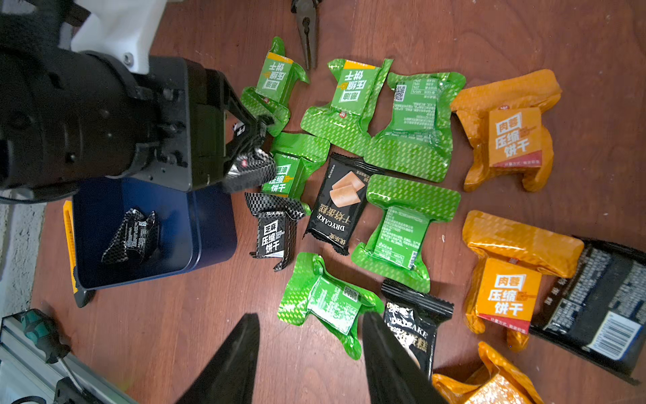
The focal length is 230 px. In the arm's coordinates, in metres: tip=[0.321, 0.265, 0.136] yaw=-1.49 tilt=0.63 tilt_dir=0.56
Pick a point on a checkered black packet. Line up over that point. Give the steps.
Checkered black packet: pixel (247, 168)
Spot straight below the gripper: (358, 270)
Error right in the image: about -0.101 m
Error up in the image: about 0.089 m
Image right, in the arm's axes = (cos(yaw), sin(yaw)) = (cos(-1.49), sin(-1.49)) = (0.081, -0.997)
Image up, in the arm's axes = (-sin(yaw), cos(yaw)) = (0.997, 0.081)
Move = error right * image right + error up * image up = -0.101 * (0.081, -0.997) + 0.089 * (0.997, 0.081) = (0.081, 0.108) m
New position = tip + move = (0.321, 0.265) + (0.081, 0.108) = (0.402, 0.373) m
Length of the move = sqrt(0.081^2 + 0.108^2) = 0.135 m
Lined up to begin with (within 0.02 m)? 0.135 >= 0.02, so no
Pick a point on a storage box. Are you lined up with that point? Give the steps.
Storage box: pixel (213, 224)
Spot straight below the gripper: (358, 270)
Error right in the image: about -0.140 m
Error up in the image: about 0.039 m
Image right, in the arm's axes = (cos(yaw), sin(yaw)) = (cos(-1.49), sin(-1.49)) = (0.081, -0.997)
Image up, in the arm's axes = (-sin(yaw), cos(yaw)) = (0.997, 0.081)
Move = error right * image right + error up * image up = -0.140 * (0.081, -0.997) + 0.039 * (0.997, 0.081) = (0.028, 0.143) m
New position = tip + move = (0.321, 0.265) + (0.028, 0.143) = (0.349, 0.408) m
Length of the move = sqrt(0.028^2 + 0.143^2) = 0.146 m
Lined up (within 0.02 m)? 0.146 >= 0.02, so no
